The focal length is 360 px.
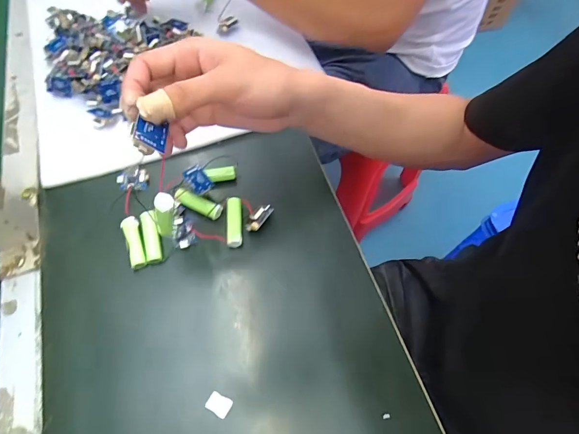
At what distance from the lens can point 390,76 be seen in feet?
2.048

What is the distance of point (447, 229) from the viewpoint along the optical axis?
113.3 cm

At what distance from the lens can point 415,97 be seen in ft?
1.205

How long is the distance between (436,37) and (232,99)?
0.551 m

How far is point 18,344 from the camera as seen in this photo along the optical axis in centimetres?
29.8

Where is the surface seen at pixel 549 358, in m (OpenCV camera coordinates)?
(0.214, 0.117, 0.317)

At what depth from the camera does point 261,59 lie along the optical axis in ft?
0.820

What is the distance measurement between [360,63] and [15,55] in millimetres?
531

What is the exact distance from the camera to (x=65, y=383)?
355 mm

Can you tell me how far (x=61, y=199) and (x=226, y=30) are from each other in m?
0.304

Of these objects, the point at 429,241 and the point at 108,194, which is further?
the point at 429,241

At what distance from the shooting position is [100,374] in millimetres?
388

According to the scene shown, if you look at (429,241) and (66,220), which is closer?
(66,220)

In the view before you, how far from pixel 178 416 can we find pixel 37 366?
0.199 meters

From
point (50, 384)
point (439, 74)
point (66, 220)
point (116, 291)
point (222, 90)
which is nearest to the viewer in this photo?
point (222, 90)

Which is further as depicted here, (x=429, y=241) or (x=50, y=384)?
(x=429, y=241)

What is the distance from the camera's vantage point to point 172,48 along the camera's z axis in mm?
234

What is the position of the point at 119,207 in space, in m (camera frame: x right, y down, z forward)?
(-0.203, -0.012, 0.411)

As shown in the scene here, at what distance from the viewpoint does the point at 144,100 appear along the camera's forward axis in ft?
0.697

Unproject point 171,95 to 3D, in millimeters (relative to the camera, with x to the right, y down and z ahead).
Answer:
(-74, -76, 218)

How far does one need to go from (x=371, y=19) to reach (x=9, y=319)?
18.97 inches

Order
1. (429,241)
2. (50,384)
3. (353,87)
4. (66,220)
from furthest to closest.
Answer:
(429,241) → (66,220) → (50,384) → (353,87)

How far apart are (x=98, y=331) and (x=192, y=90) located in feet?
1.060
